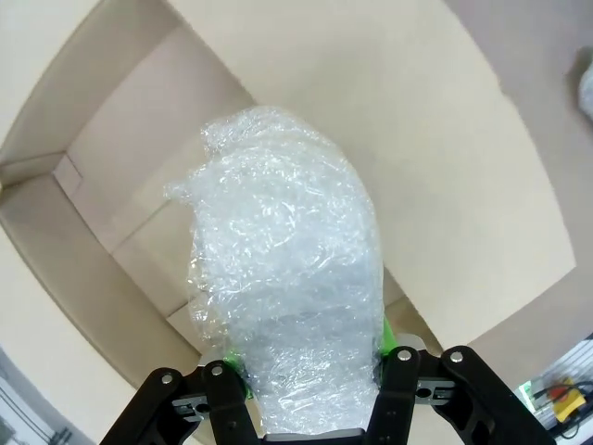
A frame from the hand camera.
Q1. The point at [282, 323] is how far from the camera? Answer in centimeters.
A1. 10.4 cm

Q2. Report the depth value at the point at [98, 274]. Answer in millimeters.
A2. 310 mm

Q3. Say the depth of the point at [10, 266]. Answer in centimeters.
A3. 23.3 cm

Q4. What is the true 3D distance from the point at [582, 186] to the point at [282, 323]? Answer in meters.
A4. 0.360 m

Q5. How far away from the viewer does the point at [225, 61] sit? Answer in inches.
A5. 6.6 in

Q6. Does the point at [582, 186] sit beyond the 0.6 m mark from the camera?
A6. no

